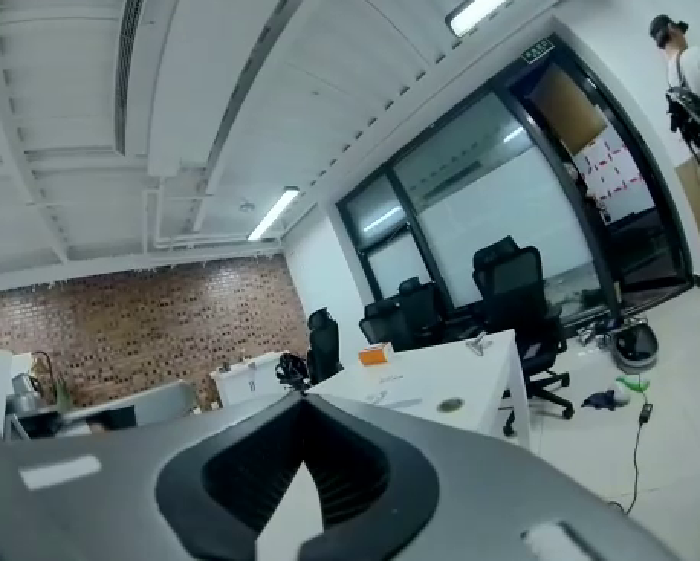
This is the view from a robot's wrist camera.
Any idea how far point (x=214, y=104) is from the table located at (x=460, y=378)?
approx. 1.91 meters
If you stretched a string from point (x=453, y=256) straight to point (x=439, y=201), how long would it be?
approx. 0.64 meters
Checking: how far is point (x=439, y=201) from my camera right now?
approx. 2.57 meters
Of point (x=327, y=69) and the table located at (x=460, y=378), is the latter farther from the camera? Write 1 for yes and 0 for no.
0
quick check: point (x=448, y=243) or point (x=214, y=104) closer to cam?
point (x=214, y=104)
Which is farther from the spot the photo was taken from, point (x=414, y=353) or point (x=107, y=197)?
point (x=107, y=197)
